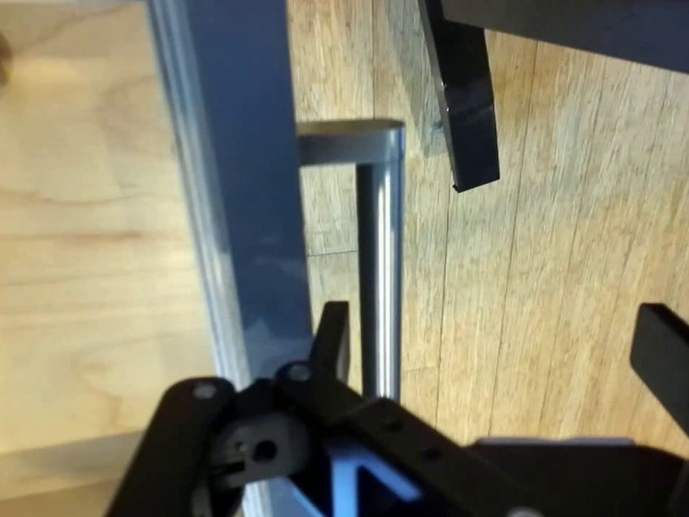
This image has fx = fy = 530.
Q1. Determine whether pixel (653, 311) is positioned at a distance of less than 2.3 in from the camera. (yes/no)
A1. No.

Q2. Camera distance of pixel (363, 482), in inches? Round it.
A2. 4 in from the camera.

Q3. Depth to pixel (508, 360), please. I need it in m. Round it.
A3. About 1.14 m.

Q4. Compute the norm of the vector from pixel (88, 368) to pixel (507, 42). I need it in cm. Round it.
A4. About 80 cm apart.

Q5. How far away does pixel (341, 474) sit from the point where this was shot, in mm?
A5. It's about 97 mm away.

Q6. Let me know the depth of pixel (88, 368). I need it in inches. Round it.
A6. Approximately 10 in.

